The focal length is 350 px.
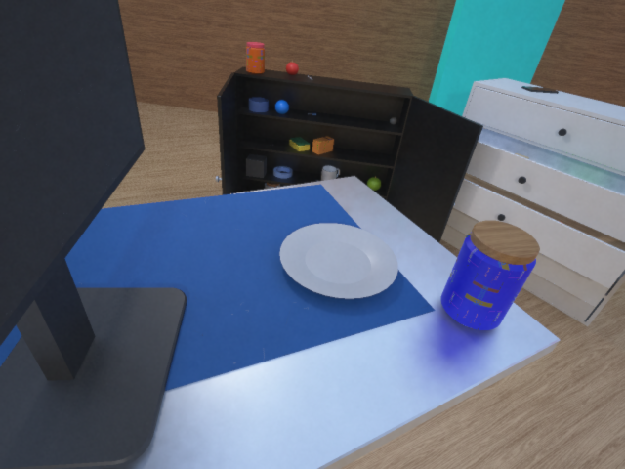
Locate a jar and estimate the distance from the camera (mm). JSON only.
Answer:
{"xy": [488, 274], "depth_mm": 433}

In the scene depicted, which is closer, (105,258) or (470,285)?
(470,285)

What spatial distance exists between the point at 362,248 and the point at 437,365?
23.0 centimetres

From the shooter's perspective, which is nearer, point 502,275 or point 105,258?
point 502,275

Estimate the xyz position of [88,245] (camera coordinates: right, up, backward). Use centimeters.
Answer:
(-35.0, -1.8, -55.2)

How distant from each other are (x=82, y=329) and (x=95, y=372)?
4.7cm

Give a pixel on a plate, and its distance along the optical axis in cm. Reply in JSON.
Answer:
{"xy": [339, 260], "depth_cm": 57.6}

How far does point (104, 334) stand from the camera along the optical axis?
0.411 m

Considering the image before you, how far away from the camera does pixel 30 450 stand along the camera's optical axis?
308 mm

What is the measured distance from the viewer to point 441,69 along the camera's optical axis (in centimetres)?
210.0

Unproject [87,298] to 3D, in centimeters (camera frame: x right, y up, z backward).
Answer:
(-28.8, -8.2, -45.3)

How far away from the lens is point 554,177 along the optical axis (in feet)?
4.124

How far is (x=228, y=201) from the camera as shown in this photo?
0.701 m

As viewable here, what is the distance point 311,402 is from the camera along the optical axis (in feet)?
1.250

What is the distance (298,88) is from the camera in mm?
1794

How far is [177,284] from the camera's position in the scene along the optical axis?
0.502 metres

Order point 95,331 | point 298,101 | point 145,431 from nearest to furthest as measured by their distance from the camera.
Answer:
1. point 145,431
2. point 95,331
3. point 298,101

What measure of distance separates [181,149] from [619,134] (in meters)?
2.456

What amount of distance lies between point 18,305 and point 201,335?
8.03 inches
